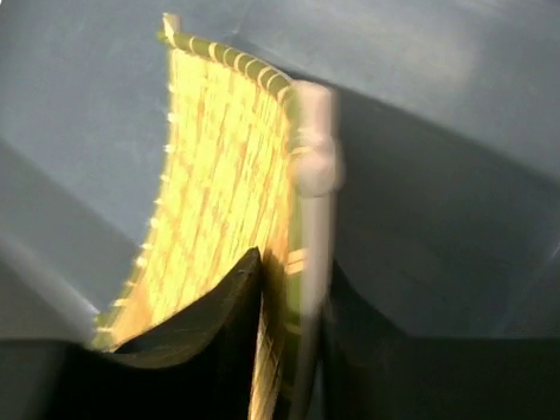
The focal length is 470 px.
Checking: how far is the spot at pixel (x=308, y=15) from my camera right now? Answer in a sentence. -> The depth is 24.7 cm.
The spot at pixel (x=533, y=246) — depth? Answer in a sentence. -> I'd estimate 20.2 cm.
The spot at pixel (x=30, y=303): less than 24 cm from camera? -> No
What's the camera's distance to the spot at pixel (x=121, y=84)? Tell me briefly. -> Looks like 30.7 cm.
